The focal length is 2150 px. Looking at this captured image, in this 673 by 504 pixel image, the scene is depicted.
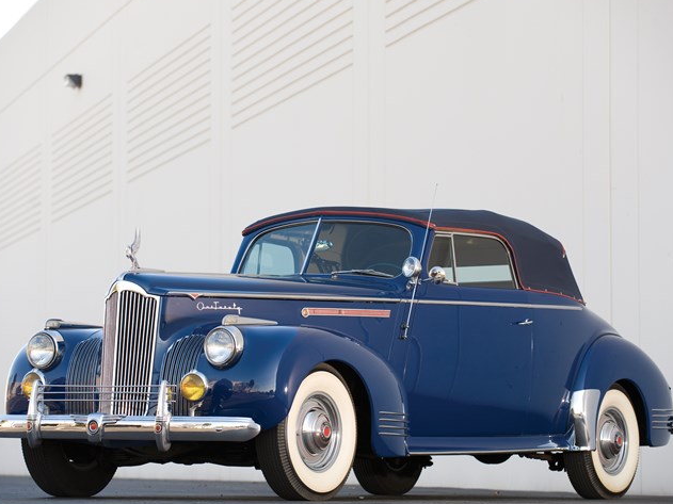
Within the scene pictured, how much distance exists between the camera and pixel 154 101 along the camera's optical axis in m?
34.2

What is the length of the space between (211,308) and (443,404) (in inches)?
72.0

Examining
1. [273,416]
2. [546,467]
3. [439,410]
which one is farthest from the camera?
[546,467]

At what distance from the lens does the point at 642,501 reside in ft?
48.6

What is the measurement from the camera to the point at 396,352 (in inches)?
515

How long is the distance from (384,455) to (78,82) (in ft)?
91.9

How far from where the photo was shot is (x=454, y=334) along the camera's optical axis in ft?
45.1

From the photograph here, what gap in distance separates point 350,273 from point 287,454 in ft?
8.53

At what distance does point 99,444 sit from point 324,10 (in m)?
14.0

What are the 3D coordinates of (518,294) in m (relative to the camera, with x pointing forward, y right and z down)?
(14.64, 1.24, 0.29)

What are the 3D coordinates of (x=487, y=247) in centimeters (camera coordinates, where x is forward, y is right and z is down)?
(1486, 105, -3)

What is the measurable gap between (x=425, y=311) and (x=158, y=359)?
2.02 metres

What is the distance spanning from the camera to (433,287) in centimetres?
1365

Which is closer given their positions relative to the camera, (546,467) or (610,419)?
(610,419)

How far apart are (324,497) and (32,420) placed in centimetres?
196

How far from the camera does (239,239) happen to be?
94.1 feet

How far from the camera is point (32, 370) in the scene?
44.2 feet

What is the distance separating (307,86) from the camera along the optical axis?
26.6 meters

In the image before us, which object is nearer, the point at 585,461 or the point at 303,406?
the point at 303,406

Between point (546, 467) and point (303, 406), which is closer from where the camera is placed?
point (303, 406)

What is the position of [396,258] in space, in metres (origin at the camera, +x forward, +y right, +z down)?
(14.02, 0.39, 0.04)

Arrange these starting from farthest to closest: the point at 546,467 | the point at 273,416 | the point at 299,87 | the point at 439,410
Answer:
the point at 299,87 → the point at 546,467 → the point at 439,410 → the point at 273,416

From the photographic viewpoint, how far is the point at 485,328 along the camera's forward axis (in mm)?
14050
